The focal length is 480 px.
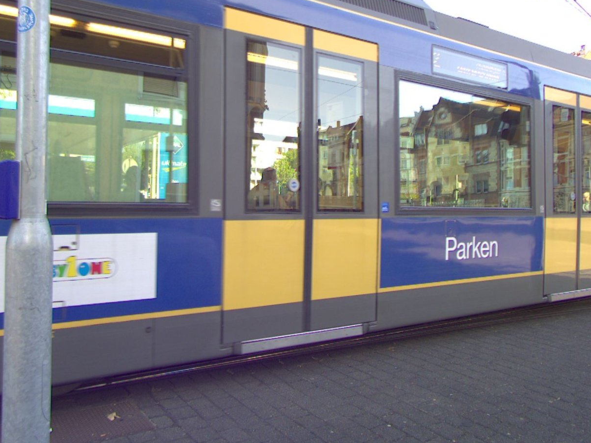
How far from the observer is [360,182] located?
4162 mm

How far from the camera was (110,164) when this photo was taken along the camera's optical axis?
2979 mm

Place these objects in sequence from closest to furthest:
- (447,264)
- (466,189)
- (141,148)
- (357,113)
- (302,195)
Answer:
(141,148)
(357,113)
(302,195)
(447,264)
(466,189)

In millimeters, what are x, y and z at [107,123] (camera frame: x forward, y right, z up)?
(2892, -1187, 595)

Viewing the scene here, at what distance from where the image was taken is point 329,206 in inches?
158

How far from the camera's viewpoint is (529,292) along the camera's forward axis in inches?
232

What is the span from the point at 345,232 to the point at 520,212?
2.60m

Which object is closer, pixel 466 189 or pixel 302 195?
pixel 302 195

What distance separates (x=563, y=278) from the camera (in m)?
6.35

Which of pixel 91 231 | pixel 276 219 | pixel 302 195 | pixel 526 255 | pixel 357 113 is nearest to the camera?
pixel 91 231

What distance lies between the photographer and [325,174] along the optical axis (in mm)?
4080

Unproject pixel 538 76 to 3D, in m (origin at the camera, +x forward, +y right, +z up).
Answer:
(5.94, 2.82, 1.64)

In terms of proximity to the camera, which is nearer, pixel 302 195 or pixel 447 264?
pixel 302 195

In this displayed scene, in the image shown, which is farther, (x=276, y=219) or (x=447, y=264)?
(x=447, y=264)

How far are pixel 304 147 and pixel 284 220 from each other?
1081 mm

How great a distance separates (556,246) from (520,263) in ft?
2.71

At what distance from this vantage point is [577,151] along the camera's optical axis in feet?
21.9

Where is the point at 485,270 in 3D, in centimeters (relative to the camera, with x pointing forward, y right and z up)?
(531, 195, -48)

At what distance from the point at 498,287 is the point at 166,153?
4011 mm

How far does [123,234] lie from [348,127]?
2.09 meters

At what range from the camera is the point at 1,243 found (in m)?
2.33

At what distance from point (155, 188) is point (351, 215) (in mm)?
1768

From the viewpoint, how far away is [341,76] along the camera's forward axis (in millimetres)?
4036
